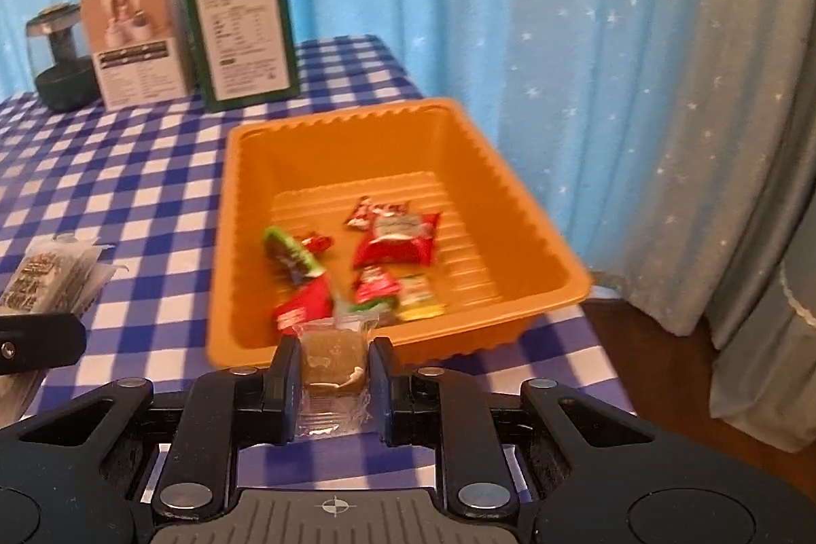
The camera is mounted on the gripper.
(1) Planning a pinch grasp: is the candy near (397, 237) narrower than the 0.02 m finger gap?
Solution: No.
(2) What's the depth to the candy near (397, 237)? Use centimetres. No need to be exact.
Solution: 37
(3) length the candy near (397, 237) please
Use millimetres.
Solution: 56
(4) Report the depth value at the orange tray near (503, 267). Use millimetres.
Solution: 346
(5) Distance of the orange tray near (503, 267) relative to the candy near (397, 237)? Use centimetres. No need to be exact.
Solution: 8
